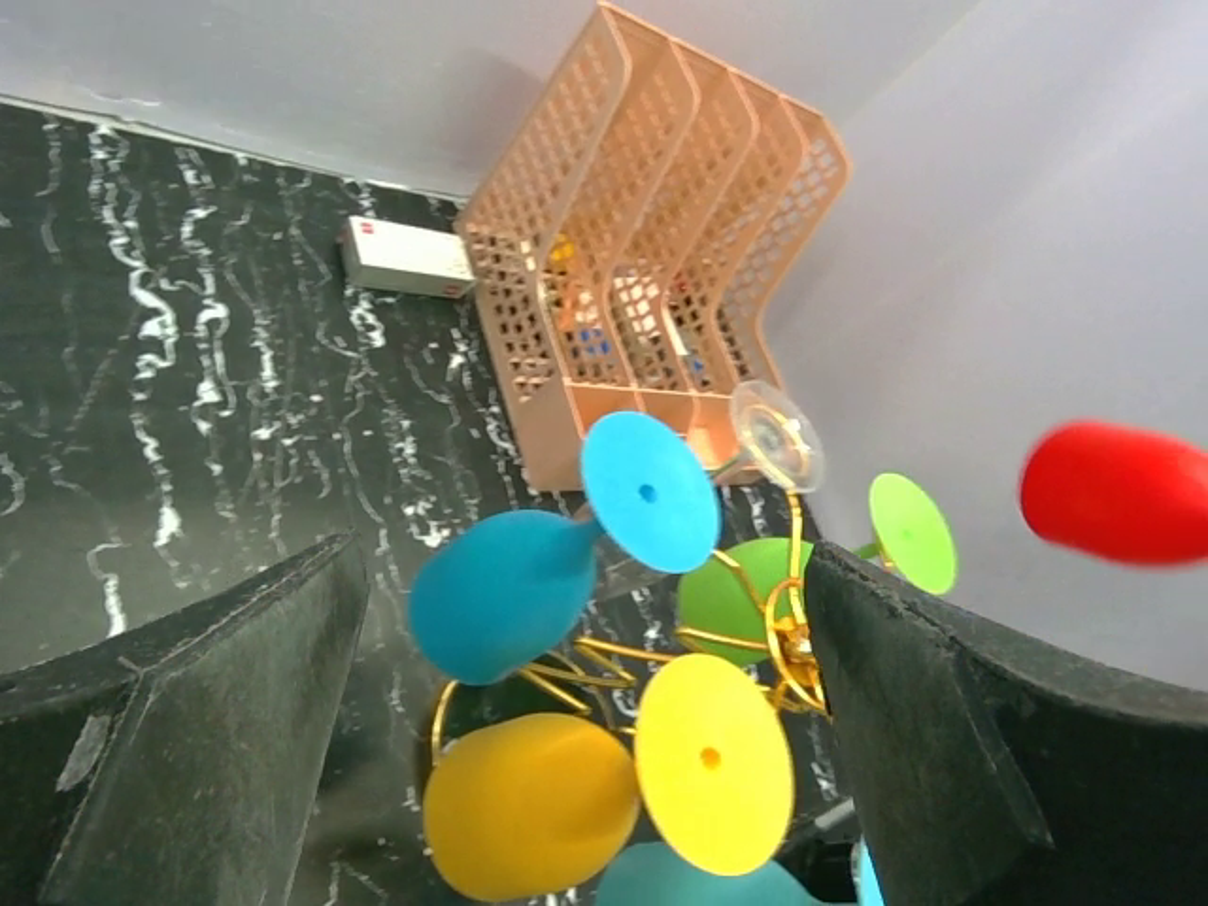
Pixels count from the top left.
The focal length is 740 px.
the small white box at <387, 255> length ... 11.7 centimetres
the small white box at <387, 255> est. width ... 6.1 centimetres
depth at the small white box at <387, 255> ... 66.4 centimetres
